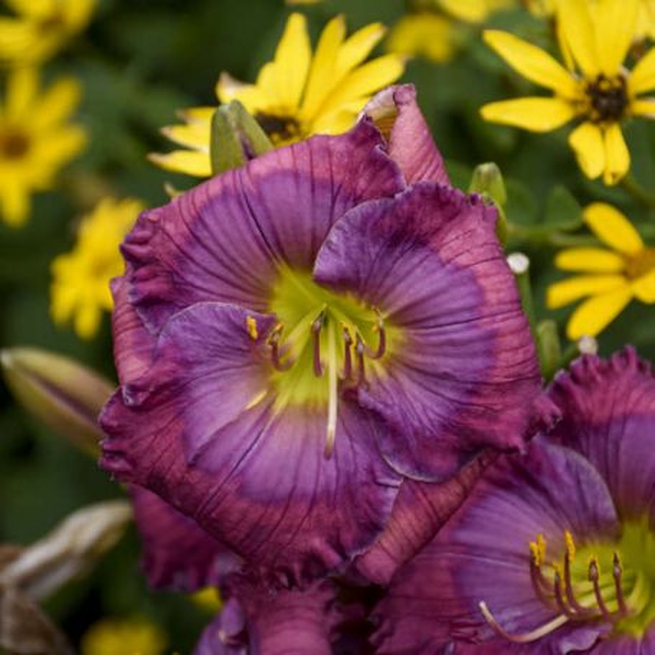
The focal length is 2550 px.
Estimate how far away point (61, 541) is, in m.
0.896
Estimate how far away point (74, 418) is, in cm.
85.7
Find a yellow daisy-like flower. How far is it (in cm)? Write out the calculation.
Location: (294, 91)
Edges: (153, 160), (400, 56)
Size in the image = sqrt((400 - 153)**2 + (160 - 56)**2) = 268 px
Actual size ~ 8.4 cm
Distance from the camera = focal length * actual size / size in the image = 2550 * 8.4 / 268 = 79.9 cm
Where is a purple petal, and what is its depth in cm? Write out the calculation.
Location: (248, 449)
Edges: (144, 375), (369, 544)
Size in the image = sqrt((369 - 144)**2 + (544 - 375)**2) = 281 px
Actual size ~ 7.6 cm
Distance from the camera = focal length * actual size / size in the image = 2550 * 7.6 / 281 = 69.0 cm
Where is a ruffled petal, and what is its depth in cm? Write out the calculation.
Location: (438, 327)
Edges: (403, 195), (470, 457)
Size in the image = sqrt((470 - 403)**2 + (457 - 195)**2) = 270 px
Actual size ~ 7.2 cm
Distance from the camera = focal length * actual size / size in the image = 2550 * 7.2 / 270 = 68.0 cm
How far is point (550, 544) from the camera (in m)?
0.719
